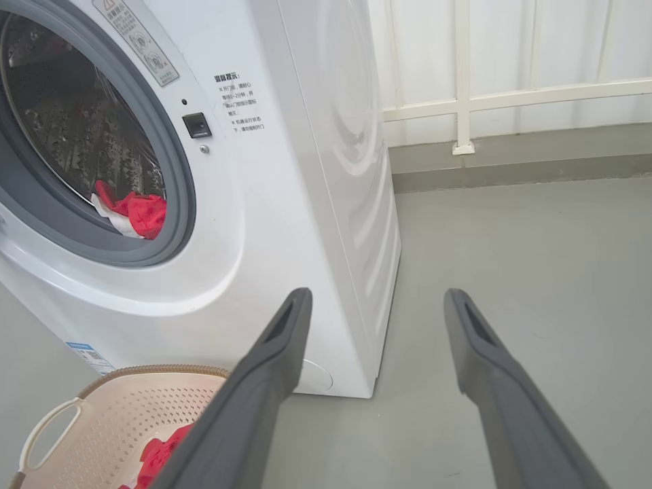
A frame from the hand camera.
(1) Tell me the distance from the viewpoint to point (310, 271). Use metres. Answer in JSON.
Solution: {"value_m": 0.365}
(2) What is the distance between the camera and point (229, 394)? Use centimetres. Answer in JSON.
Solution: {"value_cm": 6.5}
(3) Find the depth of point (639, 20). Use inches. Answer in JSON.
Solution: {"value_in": 27.9}
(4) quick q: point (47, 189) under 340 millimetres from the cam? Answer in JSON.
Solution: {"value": false}
